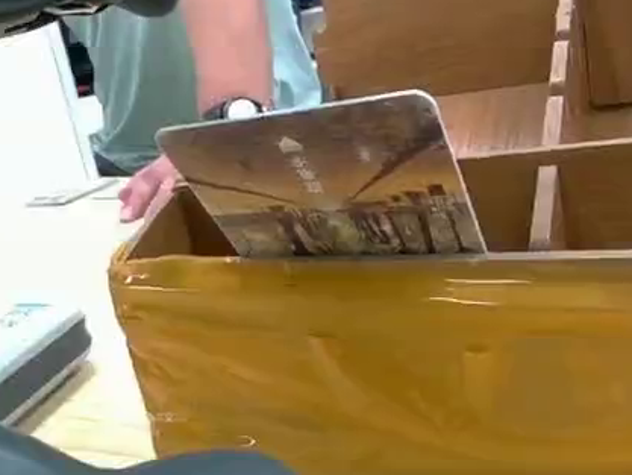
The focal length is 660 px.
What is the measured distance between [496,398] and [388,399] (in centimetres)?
2.2

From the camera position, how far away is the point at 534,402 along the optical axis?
12.8 cm

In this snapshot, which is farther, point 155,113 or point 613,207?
point 155,113

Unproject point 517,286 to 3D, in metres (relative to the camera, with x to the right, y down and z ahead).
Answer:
(0.035, 0.008, 0.121)

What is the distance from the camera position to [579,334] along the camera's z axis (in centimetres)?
12.0

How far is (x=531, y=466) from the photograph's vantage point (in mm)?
134

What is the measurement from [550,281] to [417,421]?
1.65 inches

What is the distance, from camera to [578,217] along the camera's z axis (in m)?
0.143

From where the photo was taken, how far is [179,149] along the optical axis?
0.416 feet

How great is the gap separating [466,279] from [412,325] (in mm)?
15

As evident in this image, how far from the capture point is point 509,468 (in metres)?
0.136

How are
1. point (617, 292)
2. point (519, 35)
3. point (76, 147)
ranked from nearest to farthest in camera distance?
point (617, 292)
point (519, 35)
point (76, 147)

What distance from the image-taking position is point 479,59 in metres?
0.260

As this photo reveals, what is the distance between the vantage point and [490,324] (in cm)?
12.6

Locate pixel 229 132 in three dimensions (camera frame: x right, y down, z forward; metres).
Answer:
(-0.016, -0.019, 0.120)

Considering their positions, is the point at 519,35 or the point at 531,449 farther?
the point at 519,35

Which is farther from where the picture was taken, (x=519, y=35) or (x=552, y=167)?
(x=519, y=35)

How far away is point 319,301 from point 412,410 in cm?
2.9

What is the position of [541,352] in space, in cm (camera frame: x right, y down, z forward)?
(4.0, 2.0, 12.4)

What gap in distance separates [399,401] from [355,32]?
17.9 cm

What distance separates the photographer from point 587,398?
12.4cm

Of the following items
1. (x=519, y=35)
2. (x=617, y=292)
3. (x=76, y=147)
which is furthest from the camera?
(x=76, y=147)
